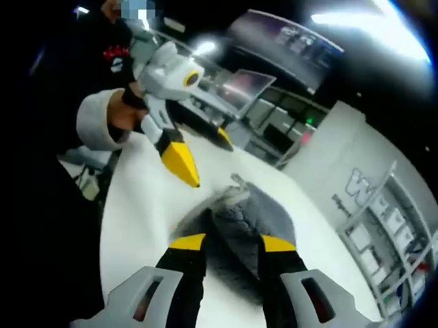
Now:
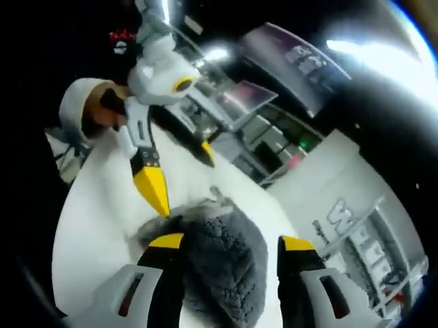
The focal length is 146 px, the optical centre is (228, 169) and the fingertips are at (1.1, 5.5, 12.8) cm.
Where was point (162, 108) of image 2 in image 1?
[176, 103]
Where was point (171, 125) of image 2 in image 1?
[186, 117]
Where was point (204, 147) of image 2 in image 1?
[221, 133]
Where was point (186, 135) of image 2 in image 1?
[202, 124]
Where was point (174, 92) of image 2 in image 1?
[185, 86]
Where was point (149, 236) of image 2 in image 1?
[187, 227]
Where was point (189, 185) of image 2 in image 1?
[212, 178]
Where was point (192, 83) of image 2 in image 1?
[199, 76]
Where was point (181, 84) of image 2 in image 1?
[189, 78]
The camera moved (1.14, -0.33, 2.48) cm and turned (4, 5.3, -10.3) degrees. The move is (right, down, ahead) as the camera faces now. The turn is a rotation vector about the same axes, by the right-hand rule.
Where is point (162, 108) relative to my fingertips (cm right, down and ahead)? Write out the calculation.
Match in image 1: (176, 103)
Lens distortion: too large to triangulate
Estimated depth ≈ 17.9 cm
Right of the camera ≈ -9.3 cm
Down from the camera ≈ -8.7 cm
From the fingertips = (right, down, depth) - fingertips = (-9.3, -8.7, 17.9) - (1.1, 5.5, 12.8) = (-10.4, -14.2, 5.1) cm
If I closed now, would that point be between the fingertips? no
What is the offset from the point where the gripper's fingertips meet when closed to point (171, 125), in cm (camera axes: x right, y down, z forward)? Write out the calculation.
Match in image 1: (186, 117)
Lens distortion: too large to triangulate
Estimated depth ≈ 20.3 cm
Right of the camera ≈ -8.6 cm
Down from the camera ≈ -6.8 cm
From the fingertips = (right, down, depth) - fingertips = (-8.6, -6.8, 20.3) - (1.1, 5.5, 12.8) = (-9.7, -12.3, 7.5) cm
If I closed now, would that point be between the fingertips? no
